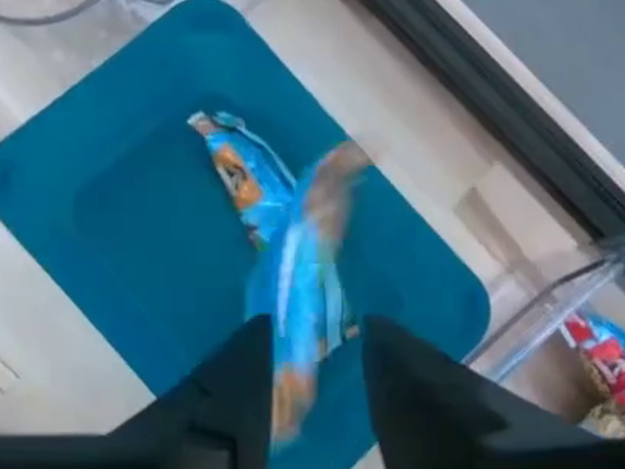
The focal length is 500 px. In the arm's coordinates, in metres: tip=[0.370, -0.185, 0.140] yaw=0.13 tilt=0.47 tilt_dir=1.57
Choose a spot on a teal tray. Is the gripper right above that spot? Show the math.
Teal tray: at (72, 200)
Spot straight below the gripper: (274, 315)
Error right in the image: about -0.102 m
Error up in the image: about 0.057 m
Image right, in the arm's axes = (cos(yaw), sin(yaw)) = (cos(0.13), sin(0.13)) = (0.992, 0.130)
Image up, in the arm's axes = (-sin(yaw), cos(yaw)) = (-0.130, 0.992)
Move = error right * image right + error up * image up = -0.102 * (0.992, 0.130) + 0.057 * (-0.130, 0.992) = (-0.109, 0.043) m
Target = tip + move = (0.370, -0.185) + (-0.109, 0.043) = (0.261, -0.142) m
Distance to move = sqrt((-0.109)^2 + 0.043^2) = 0.117 m
Lined up (within 0.02 m)? 0.117 >= 0.02, so no
